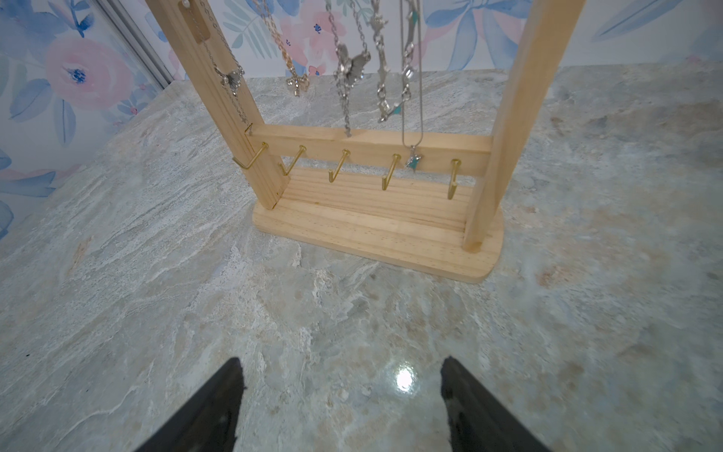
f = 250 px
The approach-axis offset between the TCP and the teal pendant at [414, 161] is 12 centimeters.
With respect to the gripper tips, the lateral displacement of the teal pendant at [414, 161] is 5 centimeters to the right.
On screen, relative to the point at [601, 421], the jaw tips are higher.
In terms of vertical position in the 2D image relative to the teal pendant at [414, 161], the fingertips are further down.
